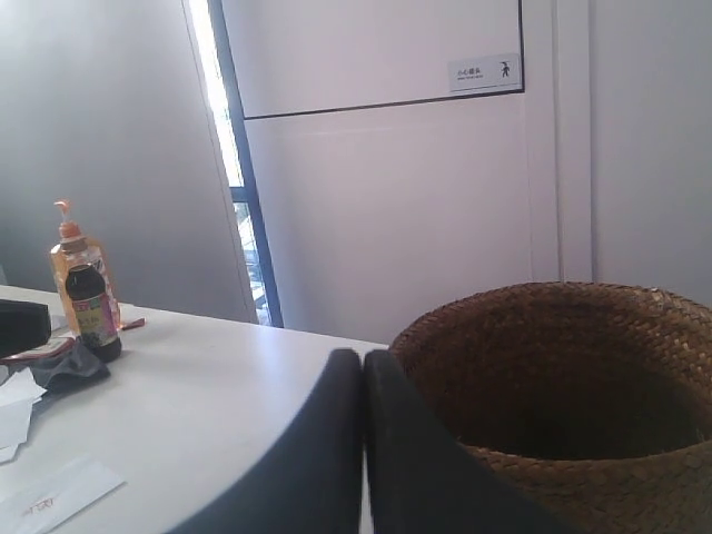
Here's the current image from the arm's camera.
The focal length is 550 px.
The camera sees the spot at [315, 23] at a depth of 129 cm.
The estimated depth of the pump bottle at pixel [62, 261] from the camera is 100 cm.
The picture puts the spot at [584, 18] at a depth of 101 cm.
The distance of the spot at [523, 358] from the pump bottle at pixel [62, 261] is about 85 cm.
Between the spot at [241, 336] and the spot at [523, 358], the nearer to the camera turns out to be the spot at [523, 358].
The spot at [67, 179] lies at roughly 185 cm from the camera.
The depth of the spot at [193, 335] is 108 cm.
